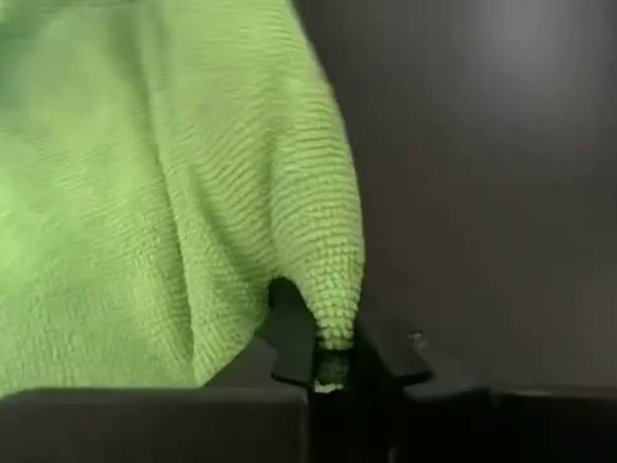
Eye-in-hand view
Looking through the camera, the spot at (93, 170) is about thirteen centimetres away.
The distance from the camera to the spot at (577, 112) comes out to thirteen centimetres.
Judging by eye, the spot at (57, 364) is eleven centimetres from the camera.
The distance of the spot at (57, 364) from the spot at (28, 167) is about six centimetres.
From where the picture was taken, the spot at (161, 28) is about thirteen centimetres away.
